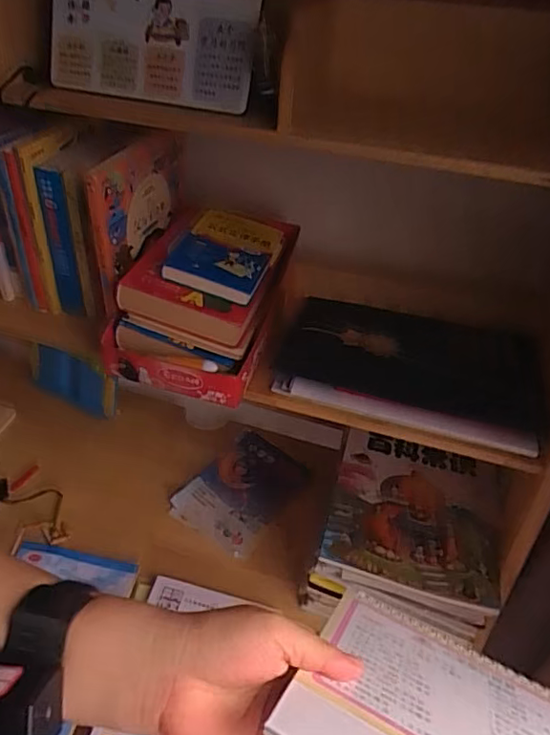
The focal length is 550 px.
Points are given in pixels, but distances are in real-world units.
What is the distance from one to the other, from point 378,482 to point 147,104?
55.8cm

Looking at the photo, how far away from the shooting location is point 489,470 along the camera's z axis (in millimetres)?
795

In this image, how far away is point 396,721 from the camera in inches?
12.31

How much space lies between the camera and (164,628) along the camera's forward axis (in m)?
0.318

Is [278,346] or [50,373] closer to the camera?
[278,346]

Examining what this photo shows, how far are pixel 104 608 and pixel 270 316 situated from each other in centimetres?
46.4

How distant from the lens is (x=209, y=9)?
49.4cm

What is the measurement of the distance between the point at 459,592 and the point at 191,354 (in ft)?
1.371

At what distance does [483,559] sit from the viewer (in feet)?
2.283

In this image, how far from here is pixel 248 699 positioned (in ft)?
1.036

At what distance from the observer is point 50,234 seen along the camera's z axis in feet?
2.225

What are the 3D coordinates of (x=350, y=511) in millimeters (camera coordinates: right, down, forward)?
(99, 188, 735)

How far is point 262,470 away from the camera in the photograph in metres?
0.968

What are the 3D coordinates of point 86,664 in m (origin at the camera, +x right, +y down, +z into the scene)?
(-0.103, 0.161, 0.304)

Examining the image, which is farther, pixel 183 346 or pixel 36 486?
pixel 36 486

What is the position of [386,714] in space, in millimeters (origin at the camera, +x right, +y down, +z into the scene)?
(61, 190, 315)

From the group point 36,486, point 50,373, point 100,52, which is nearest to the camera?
point 100,52

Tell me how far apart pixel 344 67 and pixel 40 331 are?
0.527 meters

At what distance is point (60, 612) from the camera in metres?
0.324

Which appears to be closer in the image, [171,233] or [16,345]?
[171,233]

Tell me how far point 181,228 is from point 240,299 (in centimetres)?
14.1

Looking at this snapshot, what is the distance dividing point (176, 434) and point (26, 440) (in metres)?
0.268

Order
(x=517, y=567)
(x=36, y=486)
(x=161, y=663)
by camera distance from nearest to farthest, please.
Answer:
(x=161, y=663)
(x=517, y=567)
(x=36, y=486)
